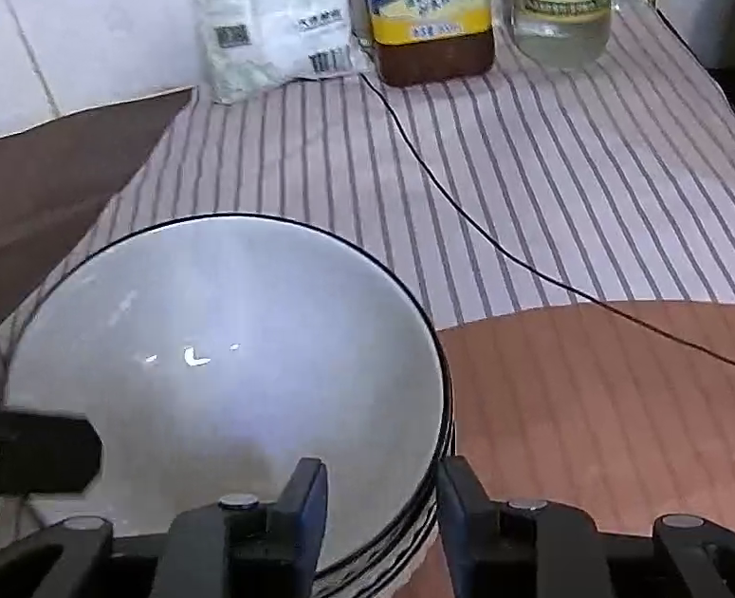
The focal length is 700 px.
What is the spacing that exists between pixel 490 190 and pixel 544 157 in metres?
0.041

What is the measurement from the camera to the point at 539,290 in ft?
1.015

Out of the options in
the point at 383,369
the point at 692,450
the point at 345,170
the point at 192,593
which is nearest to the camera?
the point at 192,593

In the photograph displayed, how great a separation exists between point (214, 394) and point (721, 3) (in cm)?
48.3

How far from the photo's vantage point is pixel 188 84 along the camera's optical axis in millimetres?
482

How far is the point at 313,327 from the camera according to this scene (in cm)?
18.8

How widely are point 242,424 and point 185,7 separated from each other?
13.95 inches

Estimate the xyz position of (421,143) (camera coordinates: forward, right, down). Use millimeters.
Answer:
(388, 30, -87)

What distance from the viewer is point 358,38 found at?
0.434m

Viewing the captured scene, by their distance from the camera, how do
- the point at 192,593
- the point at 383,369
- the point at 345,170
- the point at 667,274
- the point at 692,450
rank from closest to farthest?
the point at 192,593 < the point at 383,369 < the point at 692,450 < the point at 667,274 < the point at 345,170

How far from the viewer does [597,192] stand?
0.345 metres

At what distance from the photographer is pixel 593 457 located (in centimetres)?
25.3

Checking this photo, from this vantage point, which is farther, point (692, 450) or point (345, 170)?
point (345, 170)

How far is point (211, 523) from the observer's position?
88mm

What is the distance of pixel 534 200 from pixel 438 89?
0.375ft

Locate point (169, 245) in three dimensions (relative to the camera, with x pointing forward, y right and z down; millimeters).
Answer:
(186, -54, -15)

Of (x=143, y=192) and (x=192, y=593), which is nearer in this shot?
(x=192, y=593)

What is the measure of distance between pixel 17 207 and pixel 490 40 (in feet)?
1.051

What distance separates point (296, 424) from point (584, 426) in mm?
127

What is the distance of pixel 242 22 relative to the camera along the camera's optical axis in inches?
15.76

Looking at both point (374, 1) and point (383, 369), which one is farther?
point (374, 1)

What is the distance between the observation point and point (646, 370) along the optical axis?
0.273 meters

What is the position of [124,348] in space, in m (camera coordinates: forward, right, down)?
(0.184, -0.066, 0.013)
